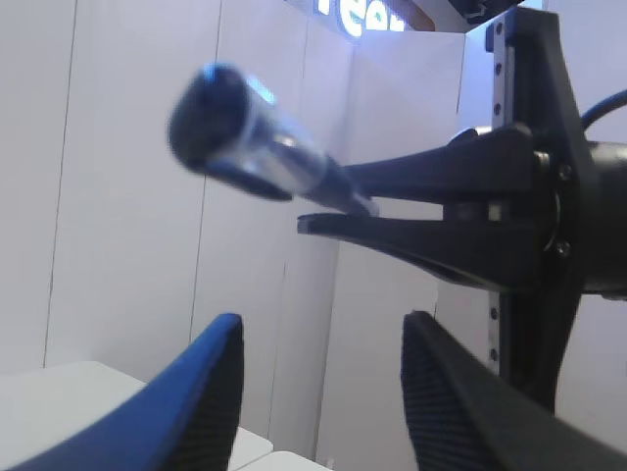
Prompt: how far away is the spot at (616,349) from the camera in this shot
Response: 144 cm

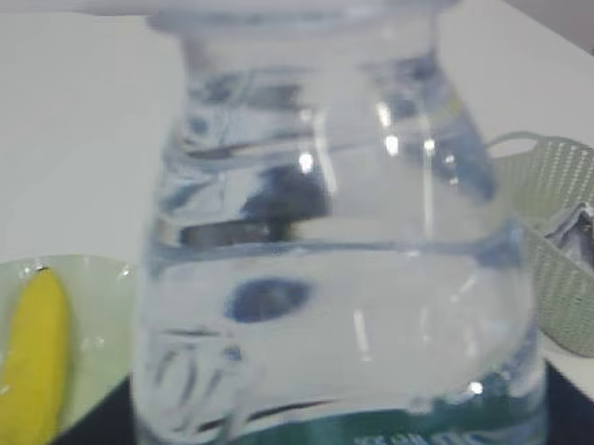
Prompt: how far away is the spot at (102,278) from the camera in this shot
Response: 52 cm

